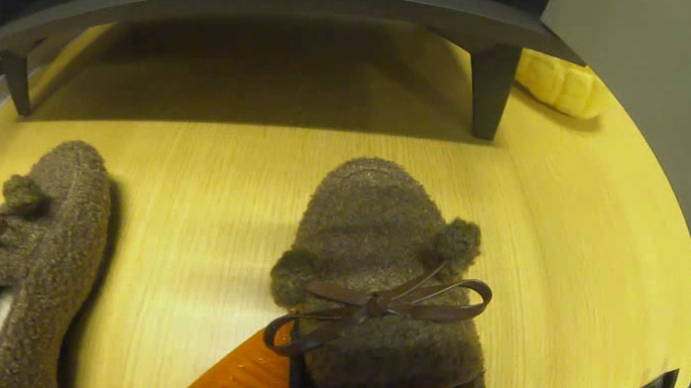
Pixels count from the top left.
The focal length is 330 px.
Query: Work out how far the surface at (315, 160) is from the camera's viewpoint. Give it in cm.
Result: 22.4cm
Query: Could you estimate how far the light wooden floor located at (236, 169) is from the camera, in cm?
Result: 21.1cm
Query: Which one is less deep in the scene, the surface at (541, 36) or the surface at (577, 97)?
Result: the surface at (541, 36)
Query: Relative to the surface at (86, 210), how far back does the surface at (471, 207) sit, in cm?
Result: 8.3cm
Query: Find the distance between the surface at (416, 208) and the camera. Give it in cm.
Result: 14.3cm
